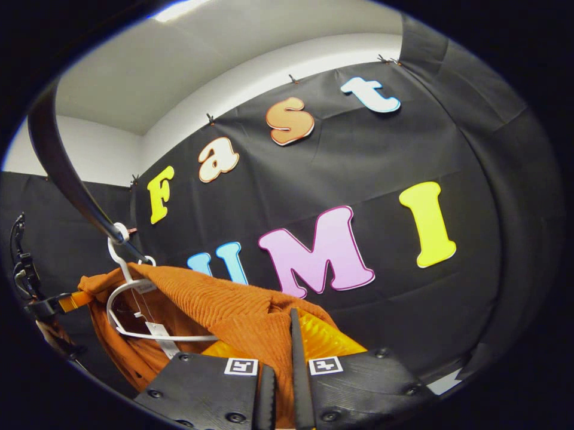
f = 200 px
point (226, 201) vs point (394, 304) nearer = Point (394, 304)
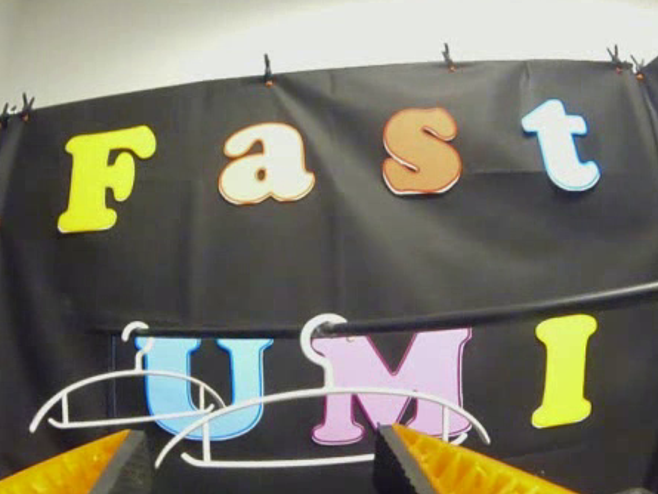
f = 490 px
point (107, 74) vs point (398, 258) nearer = Point (398, 258)
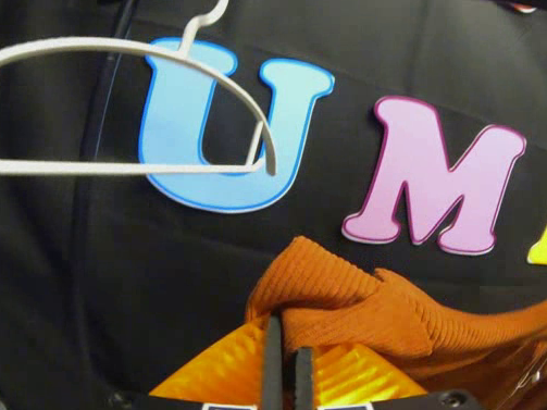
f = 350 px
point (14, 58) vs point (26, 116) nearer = Point (14, 58)
